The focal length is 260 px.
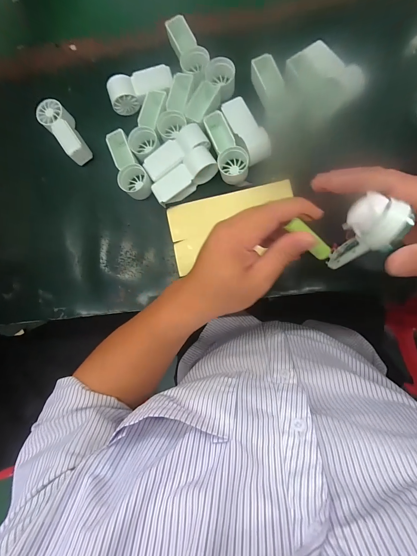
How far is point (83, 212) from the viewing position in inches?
15.94

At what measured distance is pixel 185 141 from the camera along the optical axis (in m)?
0.351

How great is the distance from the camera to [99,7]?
498 mm

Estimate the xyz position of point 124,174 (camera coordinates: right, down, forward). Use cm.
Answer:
(-12.1, -14.8, 37.9)

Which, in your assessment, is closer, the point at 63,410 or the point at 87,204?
the point at 63,410

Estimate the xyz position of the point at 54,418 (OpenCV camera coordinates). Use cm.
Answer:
(-16.0, 14.6, 27.4)

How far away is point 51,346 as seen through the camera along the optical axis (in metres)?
0.593

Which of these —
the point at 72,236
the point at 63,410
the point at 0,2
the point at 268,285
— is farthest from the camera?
the point at 0,2

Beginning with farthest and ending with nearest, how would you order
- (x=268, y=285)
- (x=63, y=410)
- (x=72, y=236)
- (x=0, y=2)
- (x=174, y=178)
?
(x=0, y=2)
(x=72, y=236)
(x=174, y=178)
(x=63, y=410)
(x=268, y=285)

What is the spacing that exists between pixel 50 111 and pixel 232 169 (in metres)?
0.275

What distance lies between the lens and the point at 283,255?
0.219m

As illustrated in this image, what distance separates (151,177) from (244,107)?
0.158 meters

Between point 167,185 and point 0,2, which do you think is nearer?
point 167,185

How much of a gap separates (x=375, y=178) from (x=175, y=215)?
0.798 ft

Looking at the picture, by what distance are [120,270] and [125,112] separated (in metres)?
0.233

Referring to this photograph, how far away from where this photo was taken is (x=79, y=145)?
373mm

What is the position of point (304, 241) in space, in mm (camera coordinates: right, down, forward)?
(78, -29, 213)

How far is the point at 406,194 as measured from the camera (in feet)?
0.659

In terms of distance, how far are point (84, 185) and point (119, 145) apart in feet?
0.272

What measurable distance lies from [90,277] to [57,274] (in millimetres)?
62

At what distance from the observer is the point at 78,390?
0.285m

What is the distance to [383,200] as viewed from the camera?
19.8 centimetres

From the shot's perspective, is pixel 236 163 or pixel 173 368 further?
pixel 173 368
